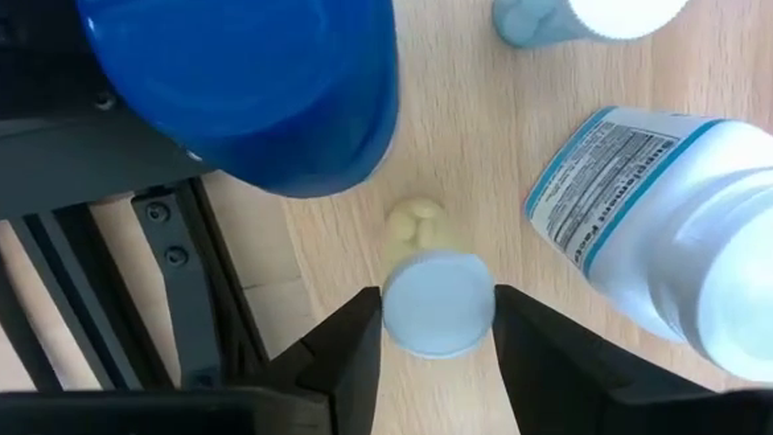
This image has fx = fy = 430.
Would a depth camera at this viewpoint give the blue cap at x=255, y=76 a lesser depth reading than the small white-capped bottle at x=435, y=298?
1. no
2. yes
2. yes
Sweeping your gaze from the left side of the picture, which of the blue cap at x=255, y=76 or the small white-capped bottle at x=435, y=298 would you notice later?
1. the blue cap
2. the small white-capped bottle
2. the small white-capped bottle
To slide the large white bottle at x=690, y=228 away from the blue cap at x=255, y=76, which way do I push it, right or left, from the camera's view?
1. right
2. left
1. right
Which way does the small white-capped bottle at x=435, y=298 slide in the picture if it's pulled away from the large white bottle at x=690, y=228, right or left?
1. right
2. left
2. left
